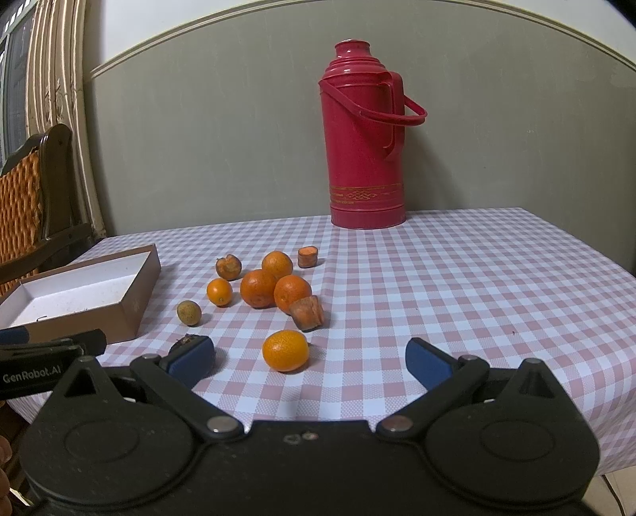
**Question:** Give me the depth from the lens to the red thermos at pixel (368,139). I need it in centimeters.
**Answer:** 46.7

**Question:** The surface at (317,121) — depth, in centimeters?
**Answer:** 59.9

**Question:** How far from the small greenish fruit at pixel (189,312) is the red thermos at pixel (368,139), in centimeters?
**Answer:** 39.2

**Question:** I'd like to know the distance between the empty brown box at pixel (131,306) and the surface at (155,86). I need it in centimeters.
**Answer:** 64.5

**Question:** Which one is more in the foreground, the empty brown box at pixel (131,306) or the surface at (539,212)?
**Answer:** empty brown box at pixel (131,306)

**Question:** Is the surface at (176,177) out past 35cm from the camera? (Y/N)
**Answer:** Y

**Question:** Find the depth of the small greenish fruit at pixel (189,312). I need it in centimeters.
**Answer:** 28.5

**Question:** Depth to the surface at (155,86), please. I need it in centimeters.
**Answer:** 59.5

